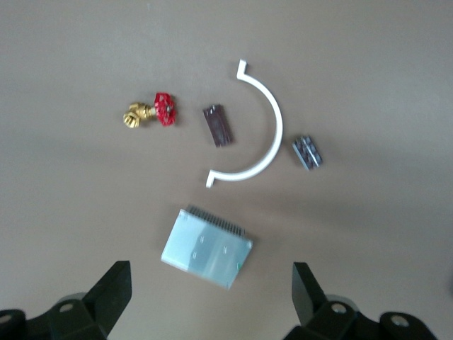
<question>I'd like to know the width of the dark brown electrolytic capacitor. Use meters.</question>
<answer>Just about 0.03 m.</answer>
<question>If I'm looking through this camera, how far away is the dark brown electrolytic capacitor in meters?</question>
<answer>Close to 0.43 m.</answer>
<question>How long is the dark brown electrolytic capacitor at its longest point in meters?</question>
<answer>Approximately 0.06 m.</answer>
<question>How far away from the viewer does the grey metal box sit in meters?</question>
<answer>Depth: 0.46 m.</answer>
<question>Estimate depth: the red-and-brass valve. Use meters.</question>
<answer>It's 0.42 m away.</answer>
